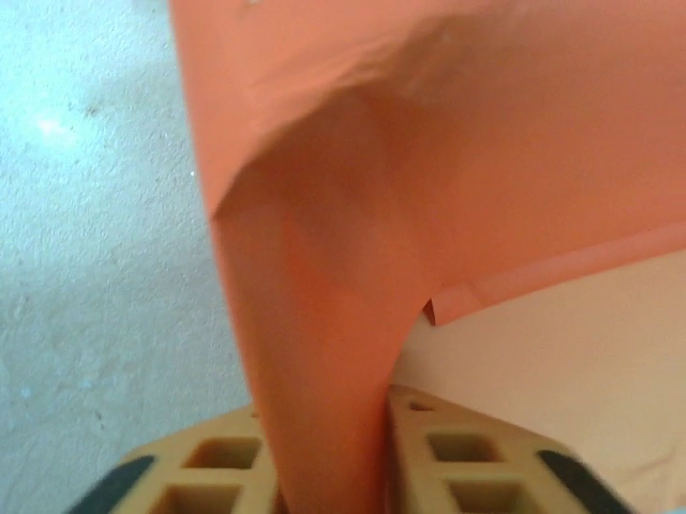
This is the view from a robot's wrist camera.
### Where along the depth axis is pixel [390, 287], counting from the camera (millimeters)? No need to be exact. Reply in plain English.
Pixel [390, 287] has a depth from the camera of 84 mm.

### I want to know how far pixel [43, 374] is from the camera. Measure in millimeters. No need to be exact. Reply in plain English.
The z-distance from the camera to pixel [43, 374] is 106 mm.

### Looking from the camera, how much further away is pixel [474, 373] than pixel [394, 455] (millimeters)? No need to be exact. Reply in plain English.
Compared with pixel [394, 455], pixel [474, 373] is farther from the lens by 30 mm.

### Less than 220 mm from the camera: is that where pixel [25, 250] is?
yes

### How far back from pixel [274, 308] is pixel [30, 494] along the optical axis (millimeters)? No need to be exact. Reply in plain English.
Behind pixel [274, 308], at a greater camera distance, sits pixel [30, 494], by 43 mm.

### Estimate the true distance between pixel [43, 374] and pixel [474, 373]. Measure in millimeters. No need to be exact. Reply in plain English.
Pixel [43, 374] and pixel [474, 373] sit about 108 mm from each other.

